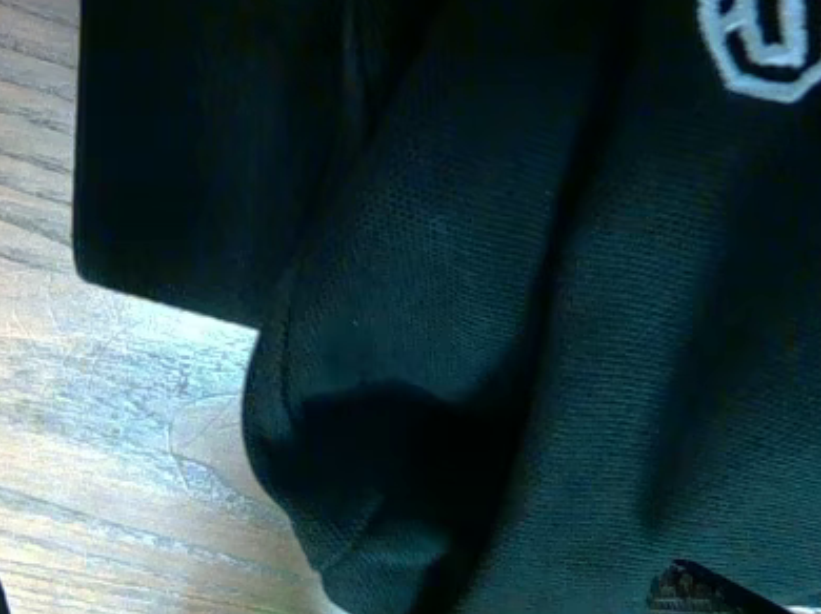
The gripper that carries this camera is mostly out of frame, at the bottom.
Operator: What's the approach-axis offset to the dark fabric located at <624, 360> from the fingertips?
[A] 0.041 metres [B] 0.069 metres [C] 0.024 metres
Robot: [A] 0.041 metres
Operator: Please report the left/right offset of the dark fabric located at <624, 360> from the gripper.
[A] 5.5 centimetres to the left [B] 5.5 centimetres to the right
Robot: [B] 5.5 centimetres to the right
